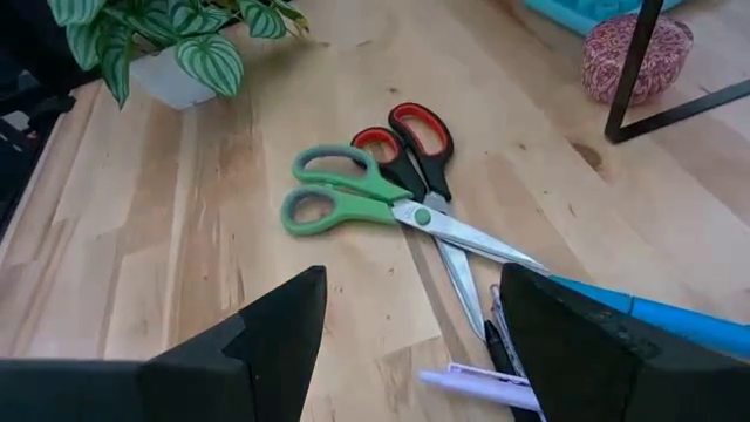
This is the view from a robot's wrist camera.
Query: To approach the scissors at column 430, row 191 from the side away from the plant at column 113, row 27, do I come in from the right or left, in the camera view?
Result: right
Query: Someone faces the lens and wants the scissors at column 430, row 191. Starting from the plant at column 113, row 27, which way should they reach, their right or left?
Result: left
